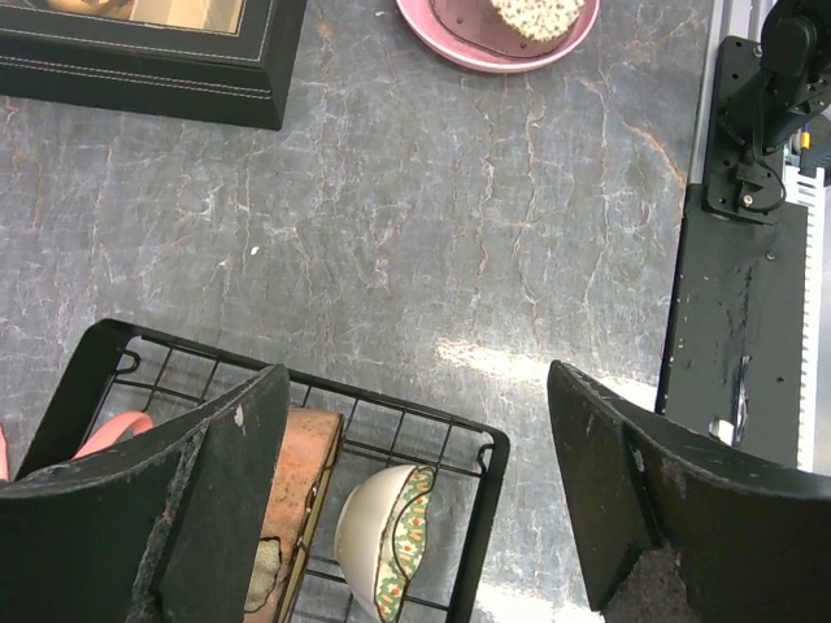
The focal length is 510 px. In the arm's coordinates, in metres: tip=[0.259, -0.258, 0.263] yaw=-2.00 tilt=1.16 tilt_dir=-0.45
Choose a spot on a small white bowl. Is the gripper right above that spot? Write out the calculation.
Small white bowl: pixel (382, 525)
Spot straight below the gripper: (410, 429)
Offset right in the picture ≈ -0.017 m
Offset up in the picture ≈ -0.059 m
Picture right, in the arm's axes = (cos(yaw), sin(yaw)) = (cos(-2.00), sin(-2.00)) = (-0.416, -0.909)
Picture up, in the arm's axes = (-sin(yaw), cos(yaw)) = (0.909, -0.416)
Move = offset right × picture right + offset up × picture up = -0.017 × (-0.416, -0.909) + (-0.059) × (0.909, -0.416) = (-0.047, 0.040) m
Target = tip + move = (0.259, -0.258) + (-0.047, 0.040) = (0.212, -0.218) m
Distance to move = √((-0.047)² + 0.040²) = 0.062 m
Lined up (within 0.02 m)? 0.062 ≥ 0.02, so no
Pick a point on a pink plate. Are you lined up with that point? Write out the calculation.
Pink plate: pixel (469, 57)
Spot straight below the gripper: (410, 429)
Offset right in the picture ≈ 0.052 m
Offset up in the picture ≈ 0.321 m
Picture right, in the arm's axes = (cos(yaw), sin(yaw)) = (cos(-2.00), sin(-2.00)) = (-0.416, -0.909)
Picture up, in the arm's axes = (-sin(yaw), cos(yaw)) = (0.909, -0.416)
Move = offset right × picture right + offset up × picture up = 0.052 × (-0.416, -0.909) + 0.321 × (0.909, -0.416) = (0.270, -0.181) m
Target = tip + move = (0.259, -0.258) + (0.270, -0.181) = (0.529, -0.439) m
Distance to move = √(0.270² + (-0.181)²) = 0.325 m
Lined up (within 0.02 m)? 0.325 ≥ 0.02, so no
